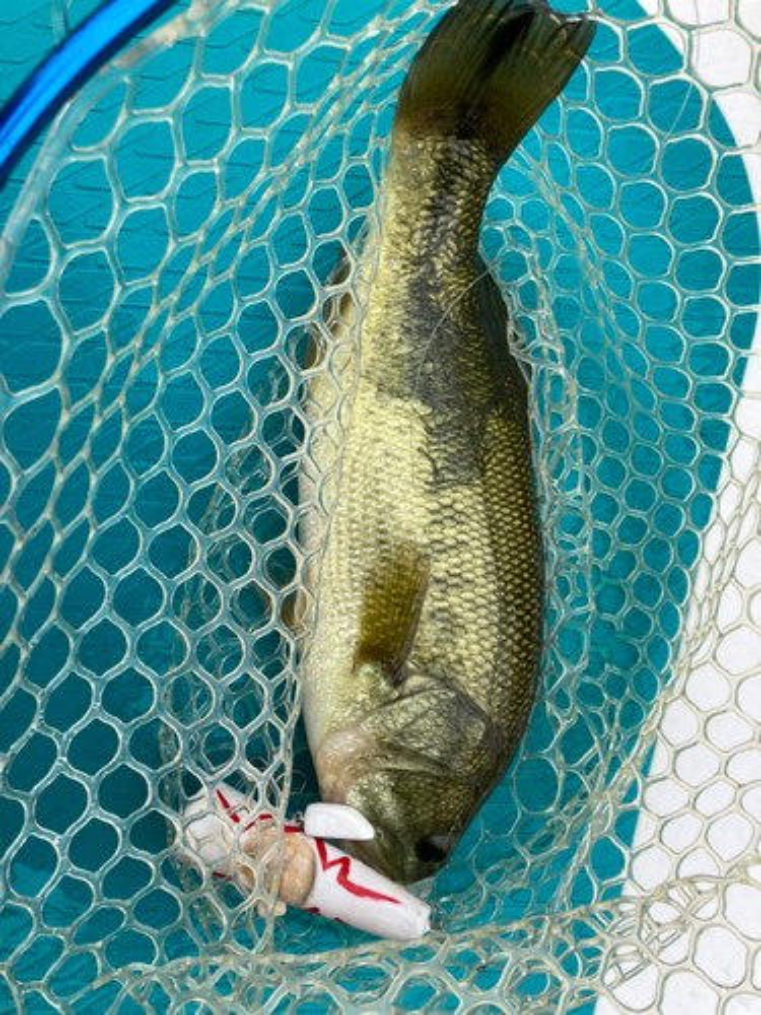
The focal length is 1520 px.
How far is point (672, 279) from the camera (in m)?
0.733
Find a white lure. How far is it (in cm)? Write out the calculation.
Position in the image: (303, 863)
Opposite edges: (185, 810), (429, 918)
Size in pixels = sqrt((429 - 185)^2 + (918 - 810)^2) = 267 px
True size ≈ 11.0 cm
Depth = focal length * true size / size in pixels = 1520 * 11.0 / 267 = 62.6 cm
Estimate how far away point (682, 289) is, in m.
0.736
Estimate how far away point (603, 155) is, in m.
0.719
